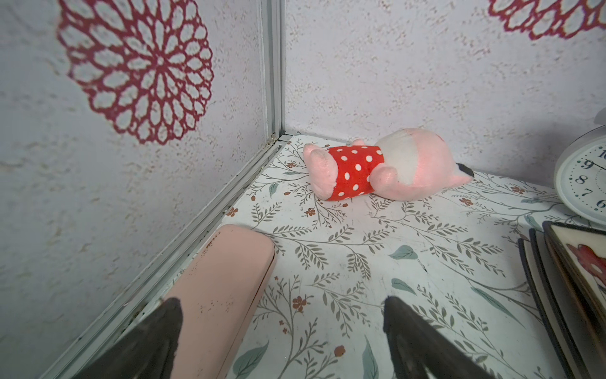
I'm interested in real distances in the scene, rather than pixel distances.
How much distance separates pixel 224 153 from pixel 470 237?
14.75 inches

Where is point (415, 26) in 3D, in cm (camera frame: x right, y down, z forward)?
(20.0, -23.0, 32.1)

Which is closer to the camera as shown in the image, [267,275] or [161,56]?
[267,275]

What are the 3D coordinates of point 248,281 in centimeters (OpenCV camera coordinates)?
(-3.2, 7.8, 18.8)

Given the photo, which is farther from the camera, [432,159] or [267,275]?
[432,159]

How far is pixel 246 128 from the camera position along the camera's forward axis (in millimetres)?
427

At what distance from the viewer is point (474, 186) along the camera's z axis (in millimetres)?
320

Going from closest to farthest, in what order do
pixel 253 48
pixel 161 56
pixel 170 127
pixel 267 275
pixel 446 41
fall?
1. pixel 267 275
2. pixel 161 56
3. pixel 170 127
4. pixel 446 41
5. pixel 253 48

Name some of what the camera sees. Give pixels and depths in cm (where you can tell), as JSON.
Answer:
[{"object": "flat pink block", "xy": [222, 288], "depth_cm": 18.4}, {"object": "pink plush toy", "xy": [377, 167], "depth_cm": 25.7}, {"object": "white alarm clock", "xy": [583, 177]}]

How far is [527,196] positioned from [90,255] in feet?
1.83

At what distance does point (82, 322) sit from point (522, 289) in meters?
0.46

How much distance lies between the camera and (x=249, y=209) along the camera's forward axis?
0.29 meters

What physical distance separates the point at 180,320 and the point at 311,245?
184 mm

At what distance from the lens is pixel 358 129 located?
17.49 inches

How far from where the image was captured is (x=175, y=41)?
0.814 ft

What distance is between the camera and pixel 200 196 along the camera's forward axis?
1.143ft

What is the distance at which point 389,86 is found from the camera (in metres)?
0.38

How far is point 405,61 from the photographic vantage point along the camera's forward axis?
35.0cm
